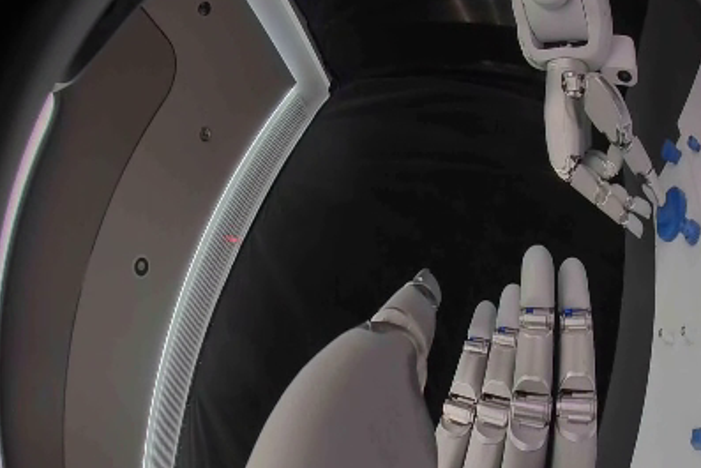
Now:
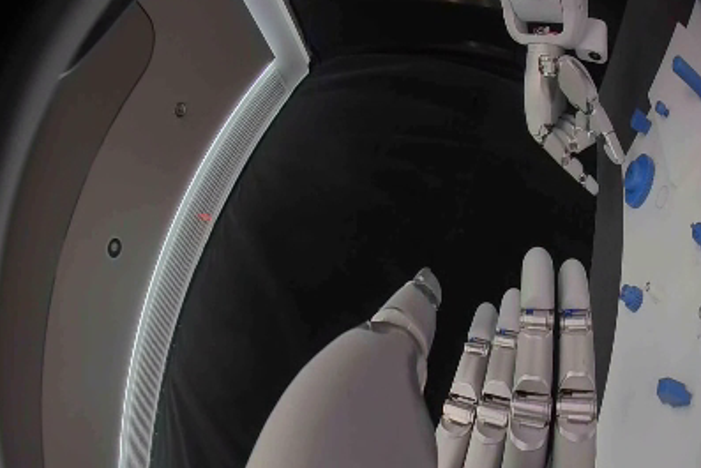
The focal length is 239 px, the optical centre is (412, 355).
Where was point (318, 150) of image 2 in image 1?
[343, 175]
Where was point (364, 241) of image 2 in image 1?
[392, 269]
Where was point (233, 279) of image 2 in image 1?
[259, 302]
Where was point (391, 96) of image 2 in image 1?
[414, 120]
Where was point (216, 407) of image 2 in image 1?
[240, 427]
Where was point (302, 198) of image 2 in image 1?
[328, 223]
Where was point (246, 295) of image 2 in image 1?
[272, 319]
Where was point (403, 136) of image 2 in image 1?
[428, 162]
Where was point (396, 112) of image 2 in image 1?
[420, 136]
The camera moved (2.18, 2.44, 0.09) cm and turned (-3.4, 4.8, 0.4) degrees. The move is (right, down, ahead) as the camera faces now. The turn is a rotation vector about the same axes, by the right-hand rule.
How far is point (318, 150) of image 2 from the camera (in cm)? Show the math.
In image 1: (343, 175)
Lens distortion: too large to triangulate
Estimated depth ≈ 73.2 cm
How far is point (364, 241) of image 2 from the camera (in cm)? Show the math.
In image 1: (392, 269)
Lens distortion: too large to triangulate
Estimated depth ≈ 60.6 cm
